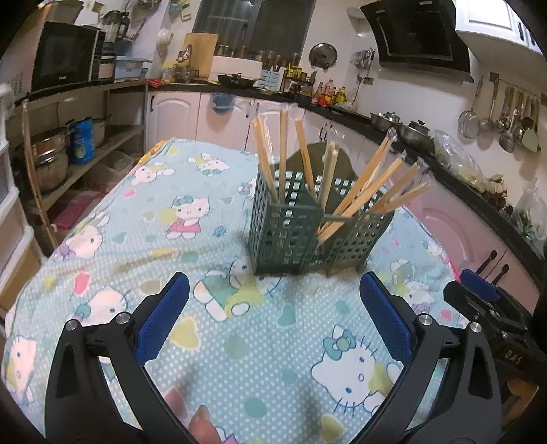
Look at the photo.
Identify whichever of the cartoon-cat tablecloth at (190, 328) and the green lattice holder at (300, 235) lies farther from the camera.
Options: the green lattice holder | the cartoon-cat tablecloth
the green lattice holder
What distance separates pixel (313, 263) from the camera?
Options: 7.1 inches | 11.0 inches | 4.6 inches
11.0 inches
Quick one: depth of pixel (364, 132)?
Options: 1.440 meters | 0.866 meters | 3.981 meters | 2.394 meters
0.866 meters
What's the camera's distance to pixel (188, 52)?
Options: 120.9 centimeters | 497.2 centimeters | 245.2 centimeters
120.9 centimeters
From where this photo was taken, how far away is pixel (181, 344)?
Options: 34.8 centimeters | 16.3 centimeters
16.3 centimeters
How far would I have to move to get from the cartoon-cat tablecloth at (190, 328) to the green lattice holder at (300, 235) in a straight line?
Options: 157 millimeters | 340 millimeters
157 millimeters
